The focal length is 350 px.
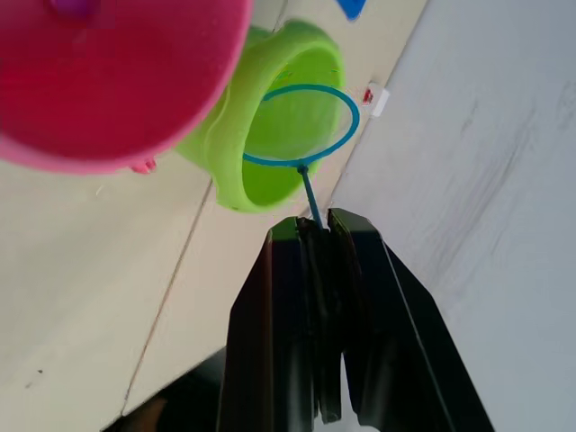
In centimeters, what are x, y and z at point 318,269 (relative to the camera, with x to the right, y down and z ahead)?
(0.6, 1.1, 7.0)

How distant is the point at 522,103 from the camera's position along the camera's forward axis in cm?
55.2

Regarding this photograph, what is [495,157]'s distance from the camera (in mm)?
577

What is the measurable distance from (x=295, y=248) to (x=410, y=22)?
0.646 meters

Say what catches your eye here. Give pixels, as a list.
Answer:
- net (301, 126)

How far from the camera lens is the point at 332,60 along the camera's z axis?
19.8cm

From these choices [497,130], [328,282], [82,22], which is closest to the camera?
[328,282]

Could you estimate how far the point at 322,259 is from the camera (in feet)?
0.238

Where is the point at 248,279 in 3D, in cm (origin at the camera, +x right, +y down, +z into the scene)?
(-0.8, 1.3, 6.9)

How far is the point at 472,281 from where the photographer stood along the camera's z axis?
60.9 cm

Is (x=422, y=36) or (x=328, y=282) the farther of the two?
(x=422, y=36)

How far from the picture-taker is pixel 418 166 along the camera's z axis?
631 mm

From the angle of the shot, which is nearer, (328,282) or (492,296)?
(328,282)

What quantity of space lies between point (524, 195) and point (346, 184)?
298mm

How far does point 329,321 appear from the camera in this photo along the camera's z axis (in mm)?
64

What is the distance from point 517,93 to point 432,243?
281mm

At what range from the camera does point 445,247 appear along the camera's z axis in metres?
0.625

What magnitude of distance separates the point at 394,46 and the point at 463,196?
28.2 cm
